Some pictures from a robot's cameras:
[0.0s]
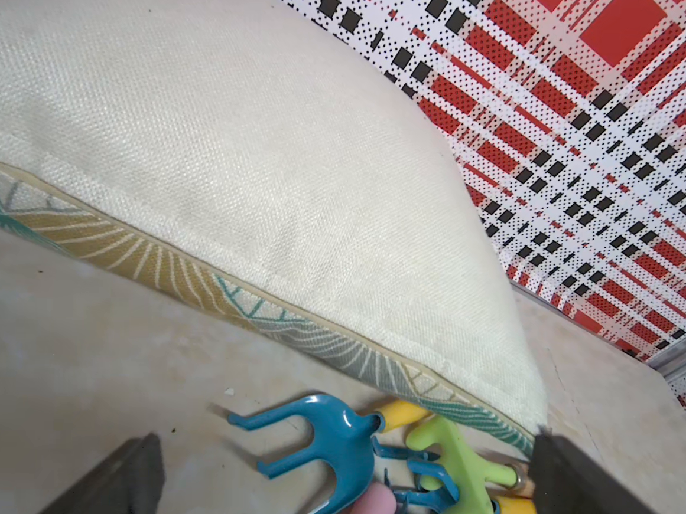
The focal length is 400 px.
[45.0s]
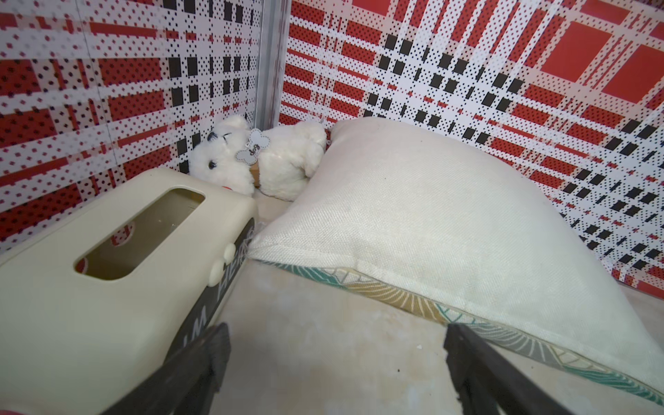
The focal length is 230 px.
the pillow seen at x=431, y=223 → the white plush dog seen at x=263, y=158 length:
26.2 cm
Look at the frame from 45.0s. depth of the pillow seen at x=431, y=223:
21.9 cm
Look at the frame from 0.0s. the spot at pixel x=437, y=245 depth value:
24.7 cm
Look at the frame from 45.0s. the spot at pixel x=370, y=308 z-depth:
29.7 cm
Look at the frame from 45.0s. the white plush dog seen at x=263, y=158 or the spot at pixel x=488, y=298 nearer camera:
the spot at pixel x=488, y=298
